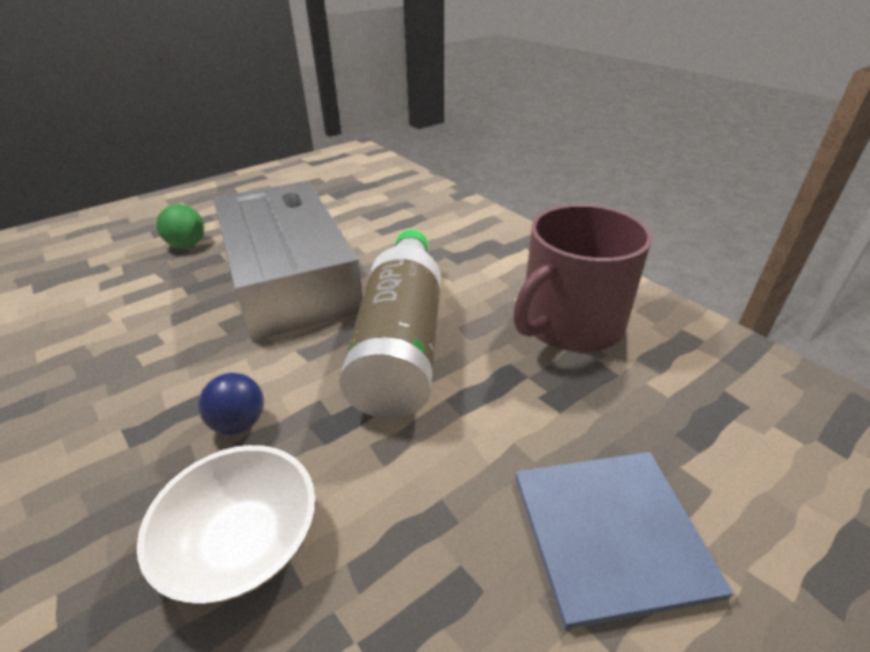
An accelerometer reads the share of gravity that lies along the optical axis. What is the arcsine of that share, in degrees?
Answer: 39
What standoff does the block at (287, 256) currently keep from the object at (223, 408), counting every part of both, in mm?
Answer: 67
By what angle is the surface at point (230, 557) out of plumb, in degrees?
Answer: 90
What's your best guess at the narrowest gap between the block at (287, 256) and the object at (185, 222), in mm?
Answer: 18
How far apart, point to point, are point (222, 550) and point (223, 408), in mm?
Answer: 81
